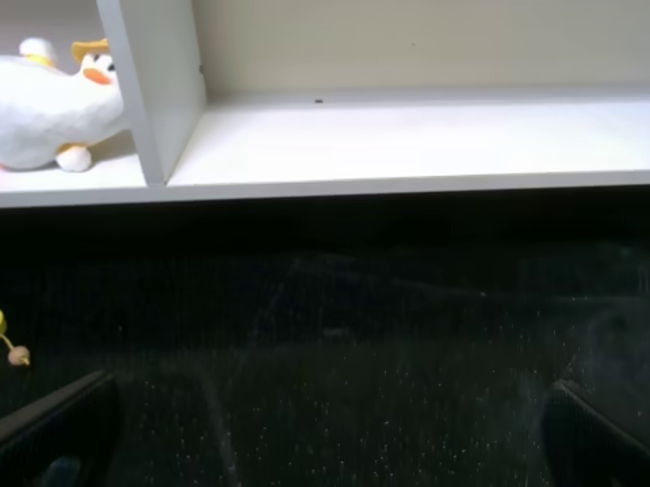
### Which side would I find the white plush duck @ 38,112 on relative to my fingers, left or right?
left

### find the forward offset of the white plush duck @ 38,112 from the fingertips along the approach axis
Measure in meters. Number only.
0.216

